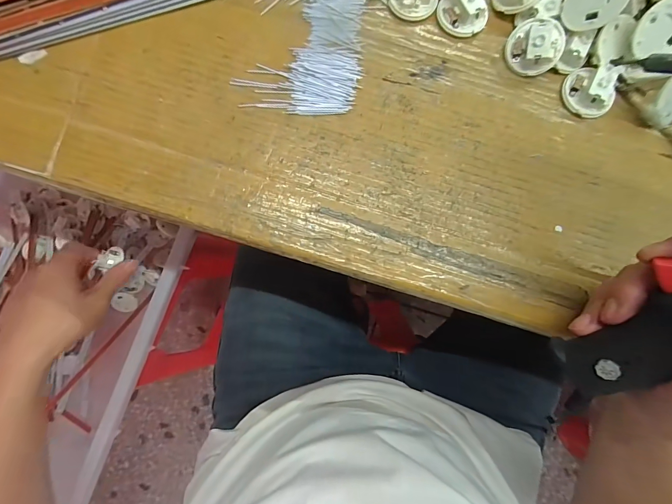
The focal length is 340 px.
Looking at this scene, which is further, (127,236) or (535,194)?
(127,236)

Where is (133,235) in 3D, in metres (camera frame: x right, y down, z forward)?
(-0.310, -0.025, 0.522)

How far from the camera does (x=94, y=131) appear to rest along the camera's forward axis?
10.11 inches

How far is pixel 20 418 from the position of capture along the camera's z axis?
0.298 metres

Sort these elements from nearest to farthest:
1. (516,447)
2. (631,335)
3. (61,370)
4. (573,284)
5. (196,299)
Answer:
(631,335) → (573,284) → (516,447) → (61,370) → (196,299)

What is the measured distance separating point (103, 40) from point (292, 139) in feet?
0.535

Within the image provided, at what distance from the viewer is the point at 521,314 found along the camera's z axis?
0.251 meters

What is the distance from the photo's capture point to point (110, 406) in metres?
0.467

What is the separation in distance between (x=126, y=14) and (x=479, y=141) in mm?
285

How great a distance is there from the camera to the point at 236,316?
43.7 cm

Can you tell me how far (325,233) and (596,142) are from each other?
0.216 meters

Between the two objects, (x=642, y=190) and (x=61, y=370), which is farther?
(x=61, y=370)

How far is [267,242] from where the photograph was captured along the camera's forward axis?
0.835 ft

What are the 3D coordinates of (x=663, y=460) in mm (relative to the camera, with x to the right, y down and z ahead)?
(205, 130, 214)

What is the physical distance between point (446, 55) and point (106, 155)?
0.269 metres

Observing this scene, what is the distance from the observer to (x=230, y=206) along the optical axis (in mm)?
254

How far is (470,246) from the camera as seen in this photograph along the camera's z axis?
0.254 meters

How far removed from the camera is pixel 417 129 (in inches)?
10.28

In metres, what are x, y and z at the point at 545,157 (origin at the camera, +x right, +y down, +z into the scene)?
(0.158, -0.071, 0.258)

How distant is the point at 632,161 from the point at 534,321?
13.9 centimetres

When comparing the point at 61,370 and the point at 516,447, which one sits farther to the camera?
the point at 61,370

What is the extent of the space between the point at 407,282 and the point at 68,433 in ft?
1.974

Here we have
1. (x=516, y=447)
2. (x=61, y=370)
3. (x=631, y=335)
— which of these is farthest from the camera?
(x=61, y=370)
